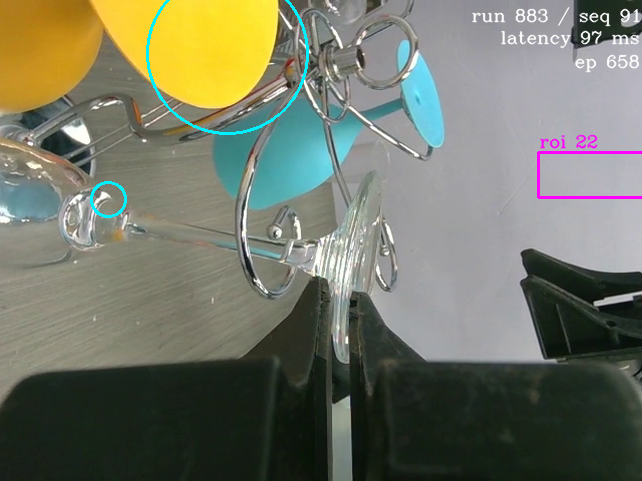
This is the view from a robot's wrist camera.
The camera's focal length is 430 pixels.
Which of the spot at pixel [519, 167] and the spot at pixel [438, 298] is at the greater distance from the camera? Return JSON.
{"value": "spot at pixel [438, 298]"}
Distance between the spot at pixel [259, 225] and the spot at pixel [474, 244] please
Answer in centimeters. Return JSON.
{"value_cm": 39.5}
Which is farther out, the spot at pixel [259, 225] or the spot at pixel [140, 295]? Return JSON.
{"value": "spot at pixel [259, 225]"}
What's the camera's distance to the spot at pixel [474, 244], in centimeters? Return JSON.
{"value_cm": 78.1}
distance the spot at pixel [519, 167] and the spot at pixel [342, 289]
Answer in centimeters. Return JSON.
{"value_cm": 67.1}
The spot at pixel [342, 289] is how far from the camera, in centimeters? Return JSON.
{"value_cm": 14.7}
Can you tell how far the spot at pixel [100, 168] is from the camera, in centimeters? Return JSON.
{"value_cm": 46.2}
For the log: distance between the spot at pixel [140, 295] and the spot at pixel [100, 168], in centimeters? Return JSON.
{"value_cm": 14.1}
